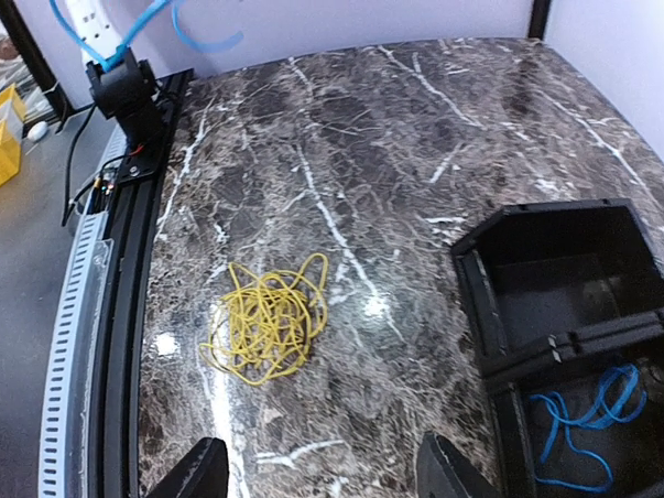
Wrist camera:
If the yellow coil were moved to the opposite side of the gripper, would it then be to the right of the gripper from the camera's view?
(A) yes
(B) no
A
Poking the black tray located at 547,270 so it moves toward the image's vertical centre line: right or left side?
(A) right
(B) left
A
